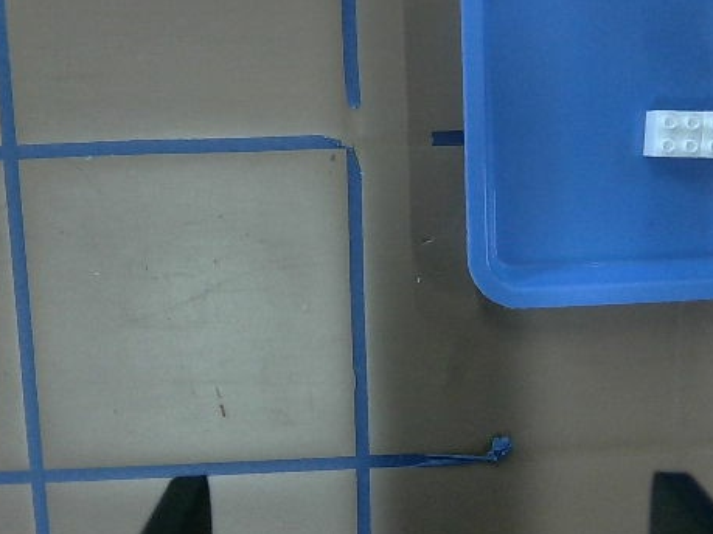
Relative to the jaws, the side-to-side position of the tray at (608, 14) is 146 millimeters to the right.
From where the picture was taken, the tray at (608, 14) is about 505 millimeters away.
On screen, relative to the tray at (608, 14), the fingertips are lower.
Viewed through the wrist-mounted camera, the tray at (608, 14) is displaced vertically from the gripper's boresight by 164 millimeters up.
